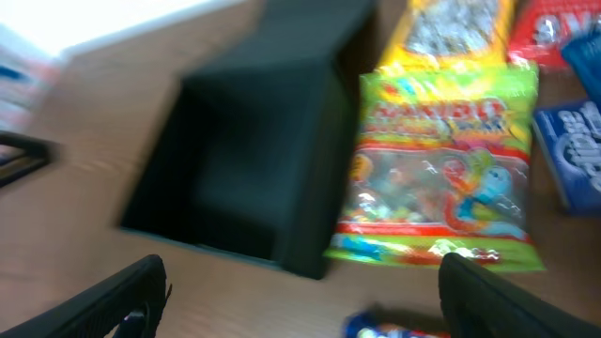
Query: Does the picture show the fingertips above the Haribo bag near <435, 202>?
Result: no
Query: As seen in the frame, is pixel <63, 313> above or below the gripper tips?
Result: below
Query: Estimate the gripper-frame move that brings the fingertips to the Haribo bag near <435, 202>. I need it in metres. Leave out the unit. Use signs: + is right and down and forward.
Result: (+0.102, +0.046, +0.124)
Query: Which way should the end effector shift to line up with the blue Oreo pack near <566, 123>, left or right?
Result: right
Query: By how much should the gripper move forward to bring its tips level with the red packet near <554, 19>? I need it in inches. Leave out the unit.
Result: 8.1
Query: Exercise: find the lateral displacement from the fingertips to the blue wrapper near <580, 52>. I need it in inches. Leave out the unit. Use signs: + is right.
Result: +8.4
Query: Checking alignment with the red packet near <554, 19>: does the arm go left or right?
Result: right
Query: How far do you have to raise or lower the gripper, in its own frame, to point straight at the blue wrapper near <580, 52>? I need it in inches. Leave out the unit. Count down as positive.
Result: -2.2
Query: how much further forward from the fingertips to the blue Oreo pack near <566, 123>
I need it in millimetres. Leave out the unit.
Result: 132
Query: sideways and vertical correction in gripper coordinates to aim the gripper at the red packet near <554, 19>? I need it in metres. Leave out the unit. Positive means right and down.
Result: (+0.209, -0.079)
